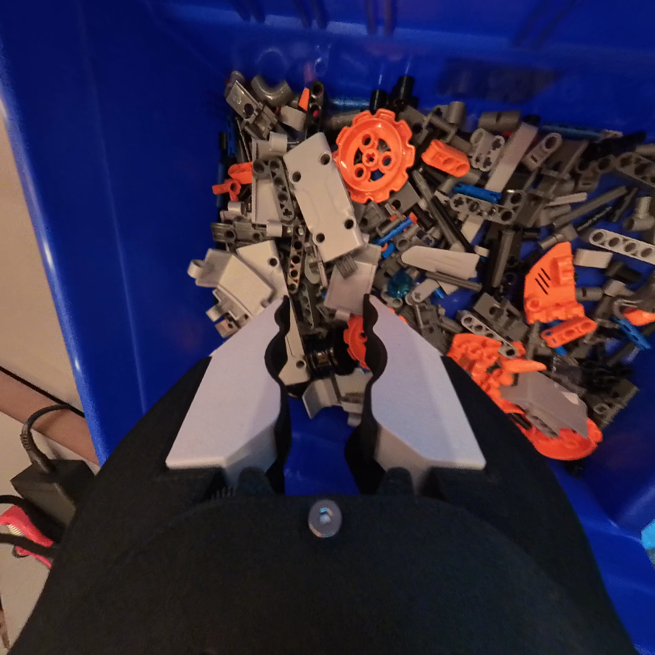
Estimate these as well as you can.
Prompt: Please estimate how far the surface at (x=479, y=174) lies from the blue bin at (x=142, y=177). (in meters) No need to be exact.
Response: 0.16 m

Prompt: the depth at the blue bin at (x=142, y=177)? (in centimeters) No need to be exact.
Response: 12 cm

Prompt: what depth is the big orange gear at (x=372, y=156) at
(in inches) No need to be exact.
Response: 5 in

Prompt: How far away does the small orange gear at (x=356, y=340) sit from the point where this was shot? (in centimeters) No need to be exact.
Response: 16 cm

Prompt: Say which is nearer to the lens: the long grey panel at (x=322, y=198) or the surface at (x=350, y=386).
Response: the long grey panel at (x=322, y=198)

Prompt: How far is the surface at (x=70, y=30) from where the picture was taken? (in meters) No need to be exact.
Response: 0.09 m

